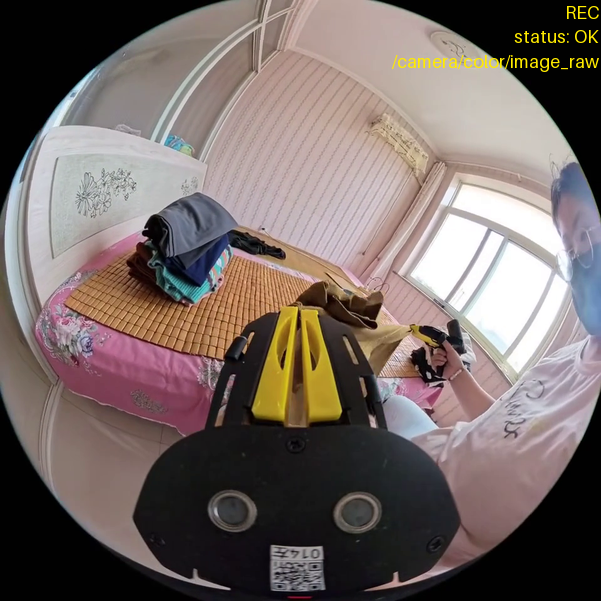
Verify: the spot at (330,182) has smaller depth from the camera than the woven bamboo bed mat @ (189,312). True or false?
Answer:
False.
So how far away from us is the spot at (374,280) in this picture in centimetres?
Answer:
Approx. 258 cm.
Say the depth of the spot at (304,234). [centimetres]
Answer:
Approx. 218 cm.
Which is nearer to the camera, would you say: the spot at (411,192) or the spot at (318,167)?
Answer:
The spot at (318,167).
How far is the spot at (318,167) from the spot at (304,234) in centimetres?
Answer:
Approx. 87 cm.
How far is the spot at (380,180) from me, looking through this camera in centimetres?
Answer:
Approx. 191 cm.
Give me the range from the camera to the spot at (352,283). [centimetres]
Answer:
Approx. 214 cm.
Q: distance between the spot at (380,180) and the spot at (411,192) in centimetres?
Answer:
Approx. 66 cm.
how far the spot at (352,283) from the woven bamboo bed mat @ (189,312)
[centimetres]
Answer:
Approx. 195 cm.
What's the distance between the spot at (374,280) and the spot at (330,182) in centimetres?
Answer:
Approx. 153 cm.
